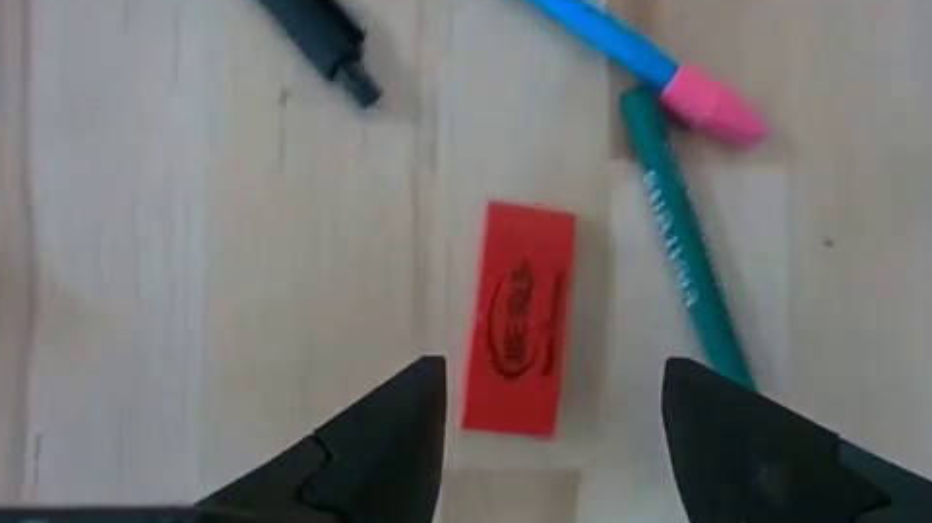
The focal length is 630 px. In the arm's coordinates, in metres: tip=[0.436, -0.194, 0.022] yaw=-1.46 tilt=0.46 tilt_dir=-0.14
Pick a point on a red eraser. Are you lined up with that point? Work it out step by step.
Red eraser: at (514, 374)
Spot straight below the gripper: (539, 380)
Offset right in the image ≈ -0.005 m
Offset up in the image ≈ 0.002 m
Image right, in the arm's axes = (cos(yaw), sin(yaw)) = (cos(-1.46), sin(-1.46)) = (0.111, -0.994)
Image up, in the arm's axes = (-sin(yaw), cos(yaw)) = (0.994, 0.111)
Move = offset right × image right + offset up × image up = -0.005 × (0.111, -0.994) + 0.002 × (0.994, 0.111) = (0.001, 0.005) m
Target = tip + move = (0.436, -0.194) + (0.001, 0.005) = (0.437, -0.189) m
Distance to move = √(0.001² + 0.005²) = 0.005 m
Lined up (within 0.02 m)? 0.005 < 0.02, so yes
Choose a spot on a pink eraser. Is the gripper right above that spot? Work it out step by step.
Pink eraser: at (700, 99)
Spot straight below the gripper: (539, 380)
Offset right in the image ≈ 0.036 m
Offset up in the image ≈ 0.062 m
Image right, in the arm's axes = (cos(yaw), sin(yaw)) = (cos(-1.46), sin(-1.46)) = (0.111, -0.994)
Image up, in the arm's axes = (-sin(yaw), cos(yaw)) = (0.994, 0.111)
Move = offset right × image right + offset up × image up = 0.036 × (0.111, -0.994) + 0.062 × (0.994, 0.111) = (0.066, -0.029) m
Target = tip + move = (0.436, -0.194) + (0.066, -0.029) = (0.502, -0.223) m
Distance to move = √(0.066² + (-0.029)²) = 0.072 m
Lined up (within 0.02 m)? 0.072 ≥ 0.02, so no
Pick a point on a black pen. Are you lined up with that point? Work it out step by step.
Black pen: at (316, 22)
Spot straight below the gripper: (539, 380)
Offset right in the image ≈ -0.049 m
Offset up in the image ≈ 0.077 m
Image right, in the arm's axes = (cos(yaw), sin(yaw)) = (cos(-1.46), sin(-1.46)) = (0.111, -0.994)
Image up, in the arm's axes = (-sin(yaw), cos(yaw)) = (0.994, 0.111)
Move = offset right × image right + offset up × image up = -0.049 × (0.111, -0.994) + 0.077 × (0.994, 0.111) = (0.071, 0.057) m
Target = tip + move = (0.436, -0.194) + (0.071, 0.057) = (0.507, -0.137) m
Distance to move = √(0.071² + 0.057²) = 0.091 m
Lined up (within 0.02 m)? 0.091 ≥ 0.02, so no
